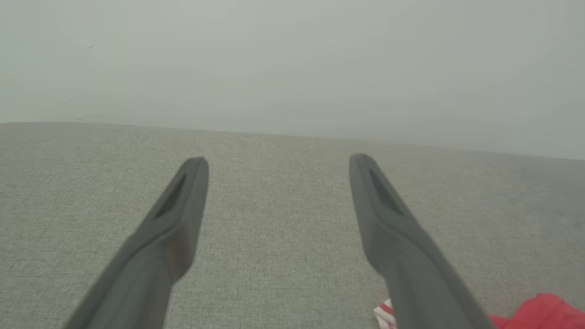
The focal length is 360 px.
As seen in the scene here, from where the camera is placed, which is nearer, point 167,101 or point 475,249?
point 475,249

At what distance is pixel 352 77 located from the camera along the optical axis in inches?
25.44

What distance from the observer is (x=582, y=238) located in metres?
0.35

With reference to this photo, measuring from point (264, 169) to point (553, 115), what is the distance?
656mm

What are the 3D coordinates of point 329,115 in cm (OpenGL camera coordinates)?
(7.1, 9.5, -68.4)

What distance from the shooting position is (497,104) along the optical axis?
692mm

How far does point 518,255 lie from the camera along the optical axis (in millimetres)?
317

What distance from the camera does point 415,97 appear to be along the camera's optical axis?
67.4 centimetres

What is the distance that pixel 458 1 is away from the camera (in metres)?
0.58

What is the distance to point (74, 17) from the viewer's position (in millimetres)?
574

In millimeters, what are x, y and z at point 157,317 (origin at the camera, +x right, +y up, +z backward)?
(-26, -29, -71)

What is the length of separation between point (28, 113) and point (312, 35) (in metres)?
0.55

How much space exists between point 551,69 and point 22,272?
0.84 meters

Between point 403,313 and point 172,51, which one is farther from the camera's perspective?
point 172,51

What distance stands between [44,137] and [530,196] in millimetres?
571

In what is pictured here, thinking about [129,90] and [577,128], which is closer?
[129,90]

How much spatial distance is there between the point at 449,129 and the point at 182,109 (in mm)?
525

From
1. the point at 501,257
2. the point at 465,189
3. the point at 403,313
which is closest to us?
the point at 403,313

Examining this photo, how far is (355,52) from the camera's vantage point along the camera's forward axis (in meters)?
0.62

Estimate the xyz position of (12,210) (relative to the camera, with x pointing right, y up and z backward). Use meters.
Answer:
(-0.234, -0.039, -0.299)

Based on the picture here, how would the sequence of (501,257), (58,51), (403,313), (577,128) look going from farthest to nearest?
(577,128)
(58,51)
(501,257)
(403,313)

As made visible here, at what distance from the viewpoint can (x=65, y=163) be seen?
1.204 ft

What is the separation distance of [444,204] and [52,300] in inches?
13.60
